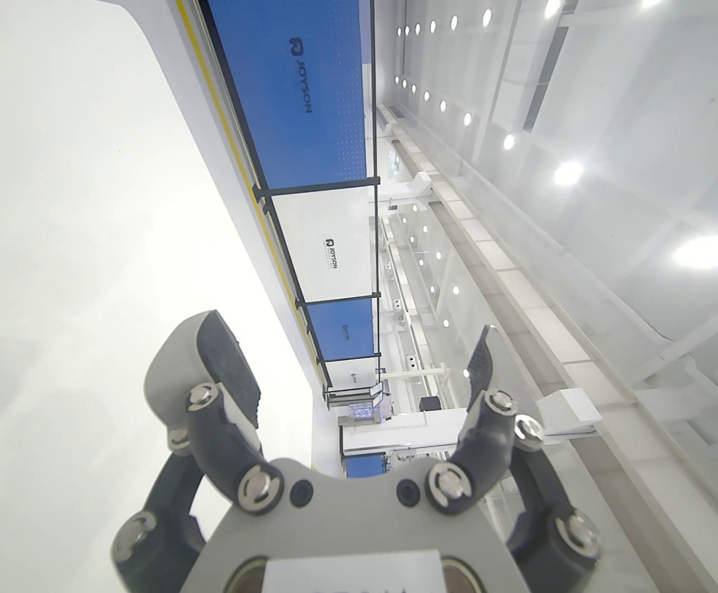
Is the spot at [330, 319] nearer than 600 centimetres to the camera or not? Yep
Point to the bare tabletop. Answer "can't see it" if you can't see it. [84, 168]
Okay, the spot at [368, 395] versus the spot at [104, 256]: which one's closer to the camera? The spot at [104, 256]
